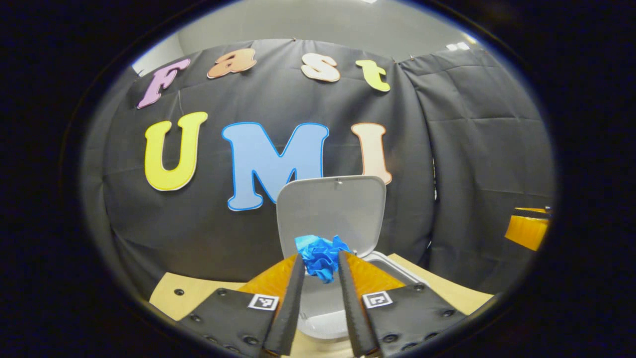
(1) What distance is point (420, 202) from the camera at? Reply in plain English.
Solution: That's 69.3 cm.
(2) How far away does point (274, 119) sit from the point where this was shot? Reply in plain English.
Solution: Depth: 53.5 cm.
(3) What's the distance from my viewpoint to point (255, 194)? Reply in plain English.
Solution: That's 53.4 cm.
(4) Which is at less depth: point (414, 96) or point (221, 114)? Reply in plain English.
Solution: Point (221, 114), it seems.
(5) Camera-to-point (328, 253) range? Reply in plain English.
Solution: It's about 13.3 cm away.
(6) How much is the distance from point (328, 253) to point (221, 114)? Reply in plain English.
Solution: It's about 62.5 cm.
